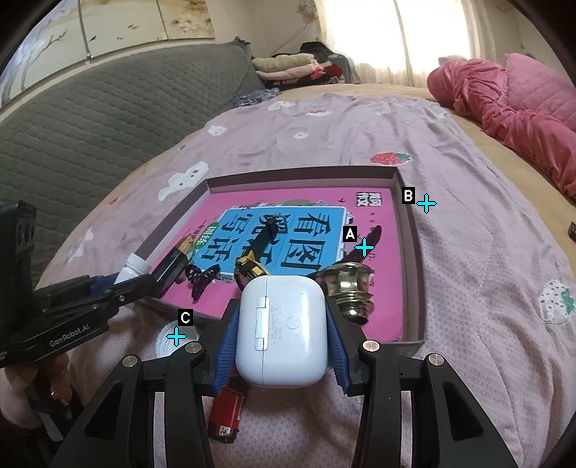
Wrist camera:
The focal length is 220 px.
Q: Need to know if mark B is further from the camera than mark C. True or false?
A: true
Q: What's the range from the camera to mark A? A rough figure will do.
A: 0.18 m
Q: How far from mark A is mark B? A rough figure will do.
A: 0.13 m
